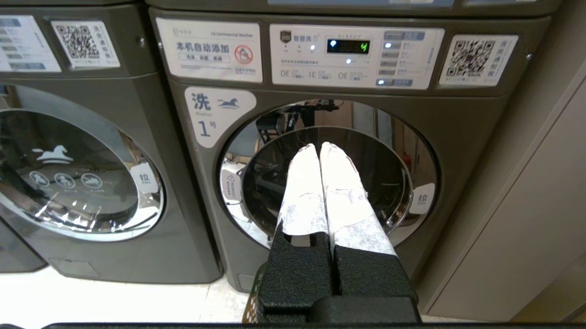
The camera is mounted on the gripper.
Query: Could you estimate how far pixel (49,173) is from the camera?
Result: Depth: 31.7 inches.
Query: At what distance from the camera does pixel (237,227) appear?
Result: It's about 34.0 inches away.
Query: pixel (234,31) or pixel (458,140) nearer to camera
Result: Looks like pixel (234,31).
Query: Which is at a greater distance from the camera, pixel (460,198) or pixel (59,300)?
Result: Looks like pixel (59,300).
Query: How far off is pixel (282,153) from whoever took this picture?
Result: I'd say 26.6 inches.
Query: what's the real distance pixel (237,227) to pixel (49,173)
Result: ~20.7 inches
